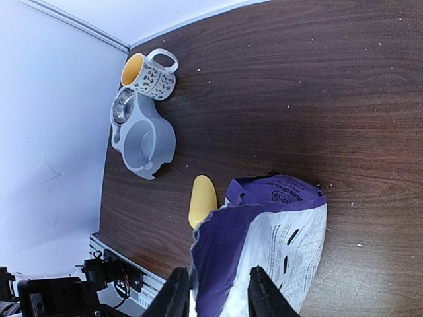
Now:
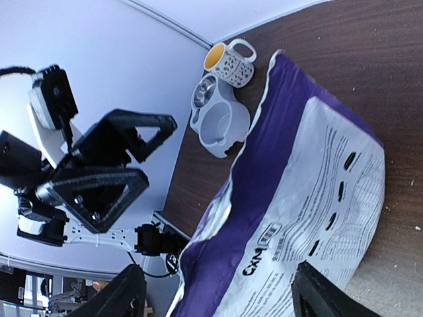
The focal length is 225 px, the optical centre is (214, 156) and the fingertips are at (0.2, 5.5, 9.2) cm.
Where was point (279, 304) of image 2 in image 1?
out of view
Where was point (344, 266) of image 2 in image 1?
[293, 304]
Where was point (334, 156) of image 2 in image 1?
[277, 244]
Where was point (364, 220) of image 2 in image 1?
[307, 262]
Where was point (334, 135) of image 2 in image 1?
[277, 229]
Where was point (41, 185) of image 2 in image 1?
out of view
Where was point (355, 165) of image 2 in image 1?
[298, 236]
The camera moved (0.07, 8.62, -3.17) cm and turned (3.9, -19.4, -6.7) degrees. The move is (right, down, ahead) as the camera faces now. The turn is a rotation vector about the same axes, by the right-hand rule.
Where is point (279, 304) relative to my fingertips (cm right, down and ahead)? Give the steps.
In image 1: out of view, so can't triangulate
Depth by eye ≈ 16.9 cm
Right of the camera ≈ 5.9 cm
Down from the camera ≈ 13.6 cm
Offset = (right, down, depth) − fingertips = (5.9, 13.6, 16.9) − (0.2, 5.5, 9.2) = (5.7, 8.1, 7.7) cm
If I closed now, would that point be between the fingertips? no
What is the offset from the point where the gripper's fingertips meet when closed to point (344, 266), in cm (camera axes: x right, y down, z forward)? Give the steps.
In image 1: (293, 304)
Lens distortion: too large to triangulate
Depth by eye ≈ 20.2 cm
Right of the camera ≈ 14.6 cm
Down from the camera ≈ 12.3 cm
Offset = (right, down, depth) − fingertips = (14.6, 12.3, 20.2) − (0.2, 5.5, 9.2) = (14.4, 6.8, 11.0) cm
If I closed now, would that point be between the fingertips? no
